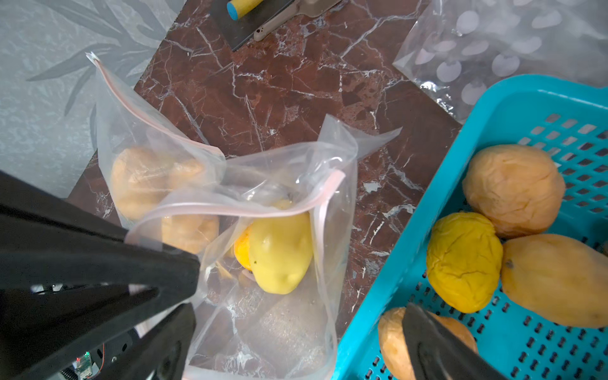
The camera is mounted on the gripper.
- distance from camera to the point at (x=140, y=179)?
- 25.8 cm
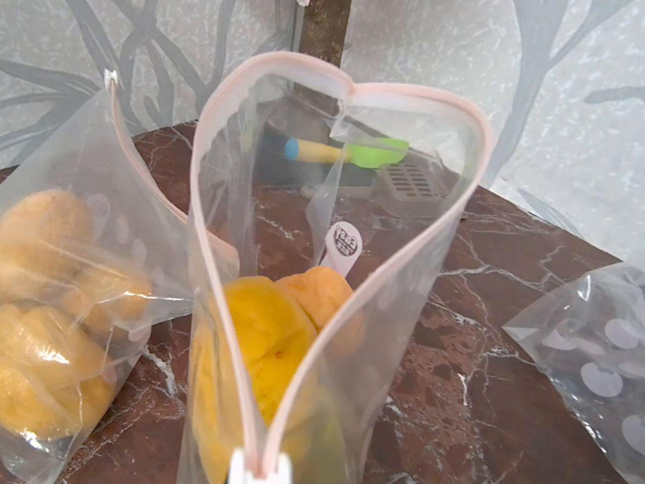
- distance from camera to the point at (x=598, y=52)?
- 49.8 cm
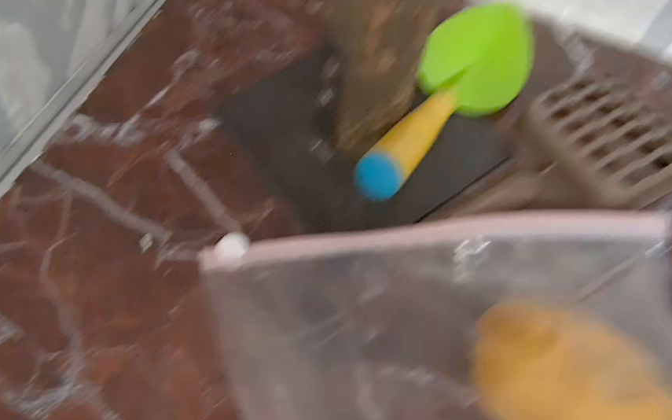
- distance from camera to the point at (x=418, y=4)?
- 26.1 cm
